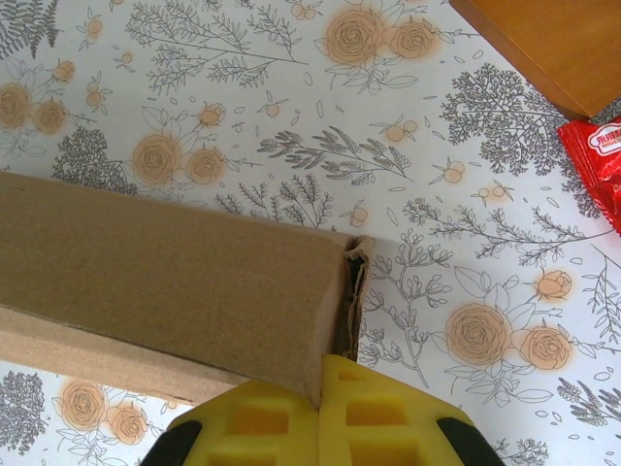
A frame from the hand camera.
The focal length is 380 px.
[request] whats the distance to the red packet from the gripper fingers
A: 22.6cm
B: 48.2cm
C: 10.6cm
D: 5.0cm
[reply] A
[request] whats the distance to the box at <564, 44> from the gripper fingers
A: 47.6cm
B: 25.1cm
[reply] B
